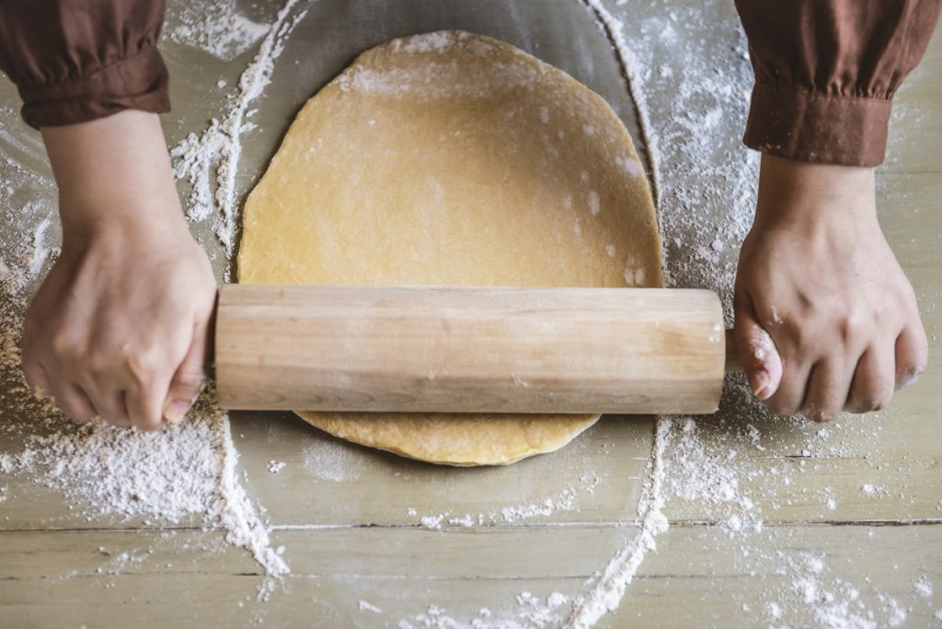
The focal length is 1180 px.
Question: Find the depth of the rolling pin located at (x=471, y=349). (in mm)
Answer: Around 568 millimetres

